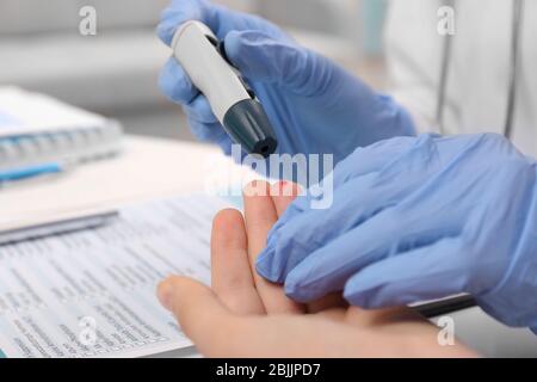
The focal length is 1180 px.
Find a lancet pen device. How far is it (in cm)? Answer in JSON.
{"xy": [223, 88], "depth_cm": 64.0}
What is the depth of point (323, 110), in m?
0.799
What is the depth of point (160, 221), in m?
0.774
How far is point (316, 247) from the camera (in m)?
0.569
